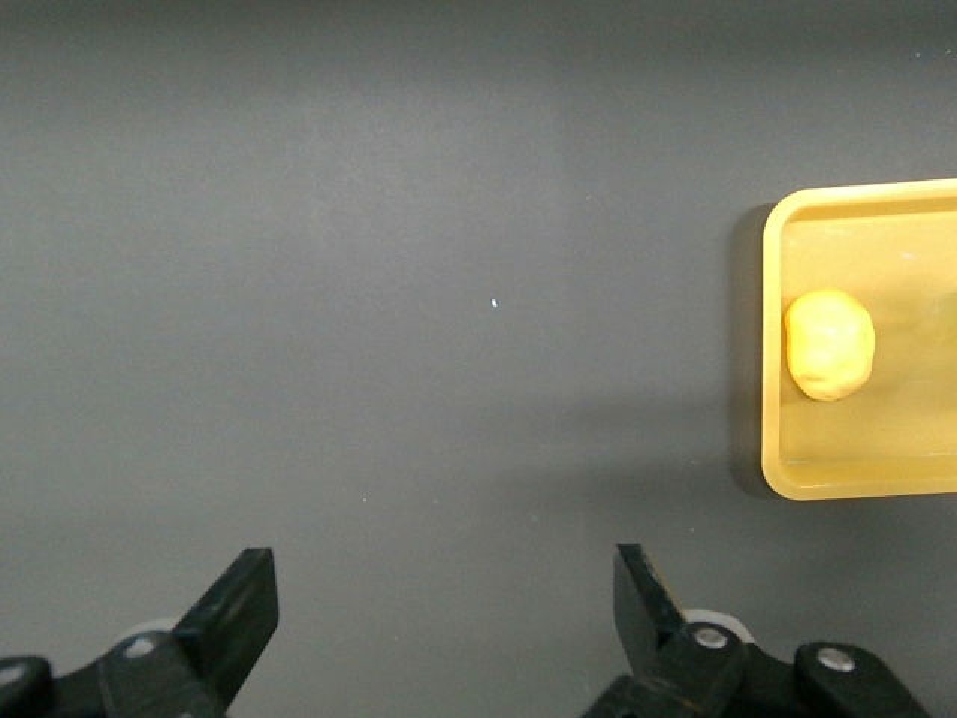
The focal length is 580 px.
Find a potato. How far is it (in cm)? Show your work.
Pixel: (829, 343)
Edge pixels: (827, 289), (833, 399)
Size in the image = sqrt((833 - 827)^2 + (399 - 289)^2) = 110 px
True size: about 9.0 cm
Depth = focal length * true size / size in the image = 580 * 9.0 / 110 = 47.5 cm
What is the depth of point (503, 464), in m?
0.534
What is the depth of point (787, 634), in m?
0.552
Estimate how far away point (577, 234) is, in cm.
50.0
